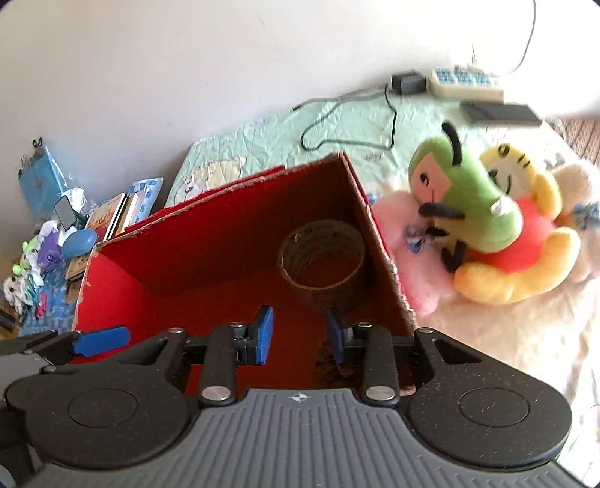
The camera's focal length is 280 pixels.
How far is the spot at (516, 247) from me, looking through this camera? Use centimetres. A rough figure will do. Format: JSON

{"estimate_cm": 19}

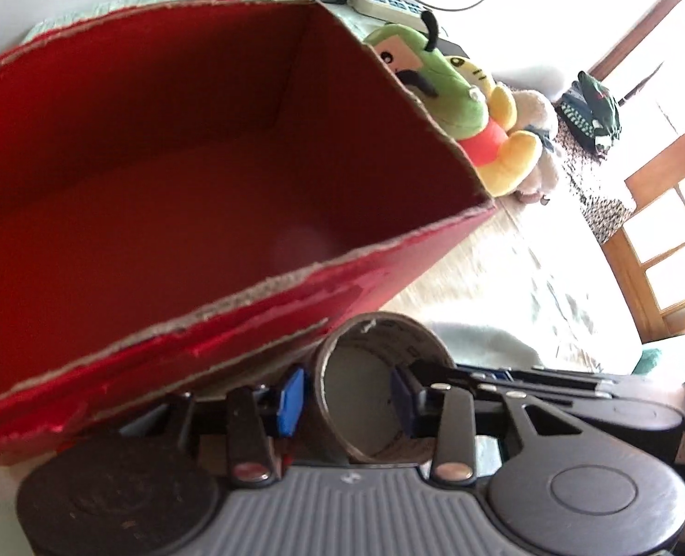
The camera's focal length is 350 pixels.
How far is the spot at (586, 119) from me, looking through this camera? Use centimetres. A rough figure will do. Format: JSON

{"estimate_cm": 87}

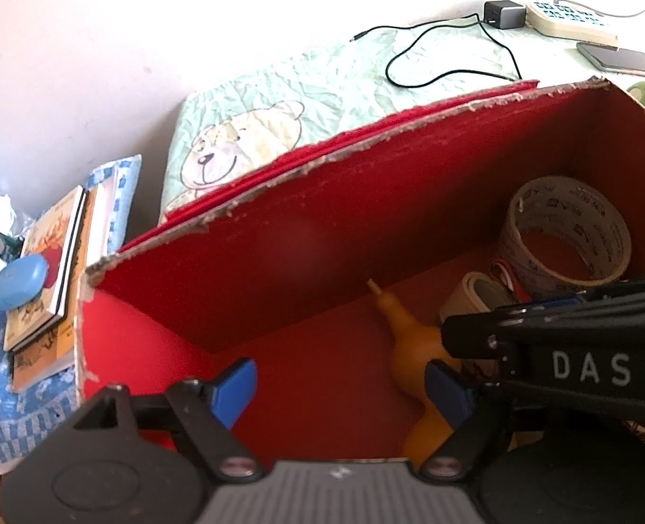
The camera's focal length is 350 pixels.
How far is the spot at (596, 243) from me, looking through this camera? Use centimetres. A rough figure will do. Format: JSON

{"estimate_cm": 19}

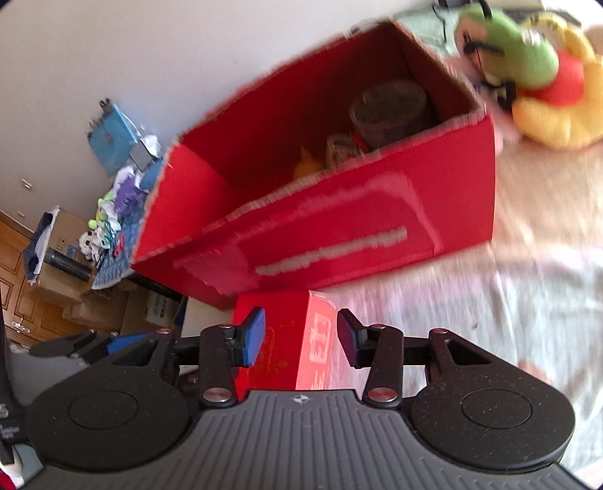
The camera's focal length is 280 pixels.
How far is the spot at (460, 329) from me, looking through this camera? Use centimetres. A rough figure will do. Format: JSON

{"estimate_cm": 18}

